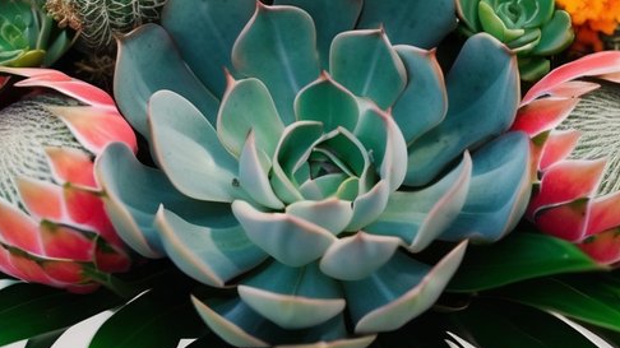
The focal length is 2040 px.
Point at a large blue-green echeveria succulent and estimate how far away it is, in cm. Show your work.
Location: (315, 151)
Endpoints: (101, 179), (510, 120)
Size in the image = sqrt((510 - 101)^2 + (179 - 120)^2) = 413 px
Real size: about 14.8 cm
Distance from the camera = focal length * real size / size in the image = 2040 * 14.8 / 413 = 73.1 cm
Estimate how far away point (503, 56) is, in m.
0.732
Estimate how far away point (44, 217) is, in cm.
71.1
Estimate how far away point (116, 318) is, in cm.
73.6
